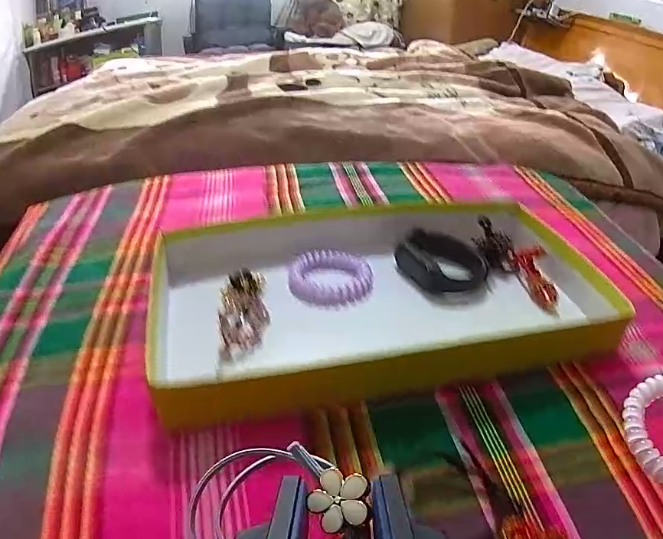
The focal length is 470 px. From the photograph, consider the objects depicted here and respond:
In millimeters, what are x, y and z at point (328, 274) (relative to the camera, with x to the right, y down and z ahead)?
(-2, 3, 317)

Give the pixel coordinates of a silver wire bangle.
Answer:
(271, 506)

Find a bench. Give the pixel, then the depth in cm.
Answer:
[57,367], 23.8 cm

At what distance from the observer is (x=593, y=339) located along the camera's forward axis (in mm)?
247

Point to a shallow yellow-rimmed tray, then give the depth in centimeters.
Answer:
[387,377], 21.8 centimeters

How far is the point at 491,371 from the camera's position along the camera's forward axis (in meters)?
0.238

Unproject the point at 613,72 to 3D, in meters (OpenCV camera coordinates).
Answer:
(1.109, -0.867, 1.553)

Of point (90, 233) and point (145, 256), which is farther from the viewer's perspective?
point (90, 233)

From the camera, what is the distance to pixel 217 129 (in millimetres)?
806

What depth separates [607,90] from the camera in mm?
1393

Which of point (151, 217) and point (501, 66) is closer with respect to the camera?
point (151, 217)

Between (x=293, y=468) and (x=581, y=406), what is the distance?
0.159 m

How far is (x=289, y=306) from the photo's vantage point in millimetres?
287

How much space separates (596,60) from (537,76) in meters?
0.601

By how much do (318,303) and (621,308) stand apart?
0.635ft

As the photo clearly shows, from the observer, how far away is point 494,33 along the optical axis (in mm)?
2089

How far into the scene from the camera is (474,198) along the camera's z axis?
1.474 feet

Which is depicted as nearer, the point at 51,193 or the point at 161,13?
the point at 51,193

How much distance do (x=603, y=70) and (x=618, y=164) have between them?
0.977m

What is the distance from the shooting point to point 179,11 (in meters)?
2.489
